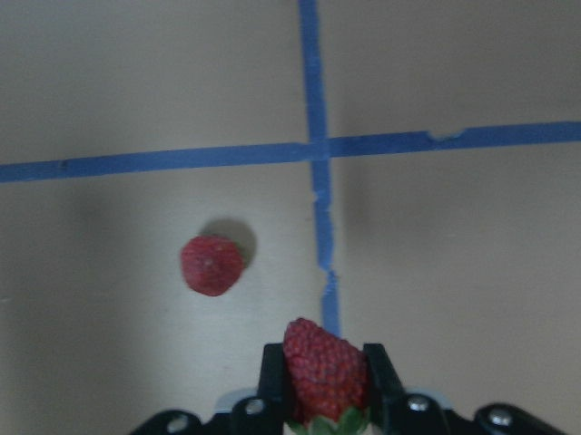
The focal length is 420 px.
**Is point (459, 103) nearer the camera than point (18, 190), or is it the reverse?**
Point (459, 103)

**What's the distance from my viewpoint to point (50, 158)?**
About 22.7cm

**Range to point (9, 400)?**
About 25.3cm

